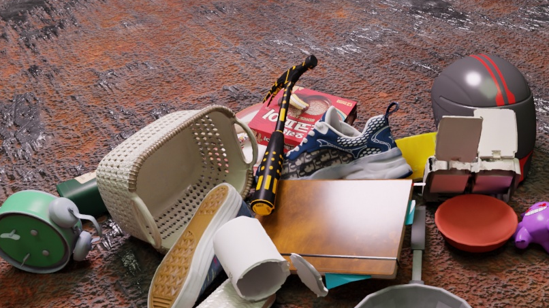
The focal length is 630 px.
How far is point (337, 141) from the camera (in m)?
0.948
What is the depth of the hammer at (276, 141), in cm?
100.6
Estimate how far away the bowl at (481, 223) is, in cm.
94.9
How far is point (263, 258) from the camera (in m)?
0.790
